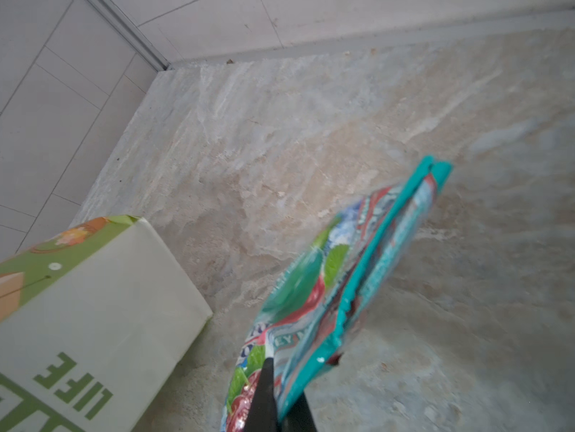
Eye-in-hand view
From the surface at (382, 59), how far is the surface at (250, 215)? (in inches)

Approx. 7.8in

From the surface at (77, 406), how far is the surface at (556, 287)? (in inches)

Approx. 10.8in

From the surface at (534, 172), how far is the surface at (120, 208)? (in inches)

Approx. 20.7in

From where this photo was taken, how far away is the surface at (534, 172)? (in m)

Approx. 0.158m

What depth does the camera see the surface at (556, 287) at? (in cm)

Approx. 13.2cm

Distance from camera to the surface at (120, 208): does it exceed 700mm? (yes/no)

No

